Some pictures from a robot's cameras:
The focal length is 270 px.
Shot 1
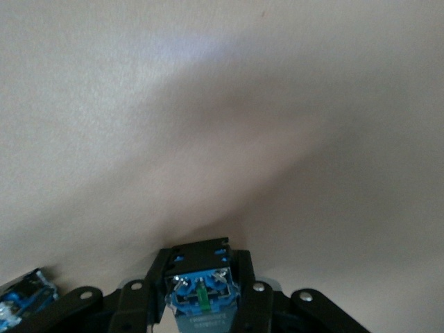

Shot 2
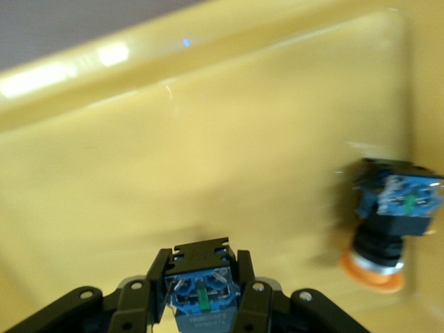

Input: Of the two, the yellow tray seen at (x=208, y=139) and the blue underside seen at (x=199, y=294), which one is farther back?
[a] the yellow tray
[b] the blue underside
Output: a
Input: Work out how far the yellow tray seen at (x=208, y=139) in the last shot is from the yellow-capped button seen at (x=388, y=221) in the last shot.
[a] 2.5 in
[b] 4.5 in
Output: b
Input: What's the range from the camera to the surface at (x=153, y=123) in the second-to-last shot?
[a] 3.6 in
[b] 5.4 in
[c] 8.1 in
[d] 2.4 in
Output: b
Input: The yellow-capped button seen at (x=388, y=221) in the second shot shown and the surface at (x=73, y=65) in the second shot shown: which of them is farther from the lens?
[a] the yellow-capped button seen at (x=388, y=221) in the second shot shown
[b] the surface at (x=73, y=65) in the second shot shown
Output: a
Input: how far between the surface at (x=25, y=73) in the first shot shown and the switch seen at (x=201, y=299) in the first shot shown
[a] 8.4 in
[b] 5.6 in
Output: b
